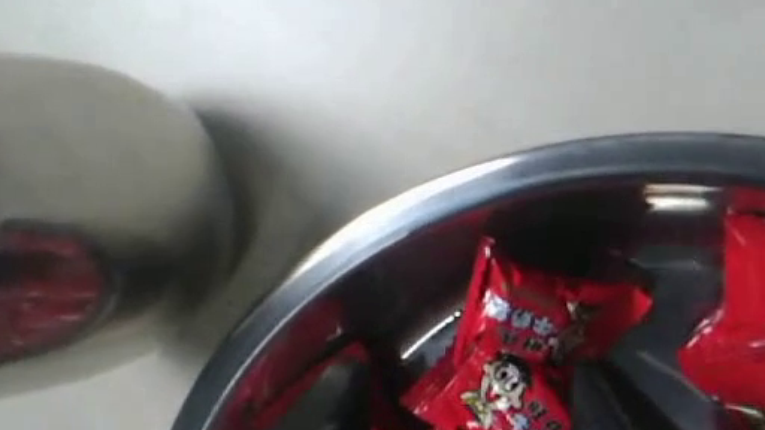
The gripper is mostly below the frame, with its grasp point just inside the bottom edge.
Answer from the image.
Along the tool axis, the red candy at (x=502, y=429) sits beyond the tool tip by 2.8 cm.
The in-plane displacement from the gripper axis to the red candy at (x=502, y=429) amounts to 0.7 cm right and 2.5 cm down.
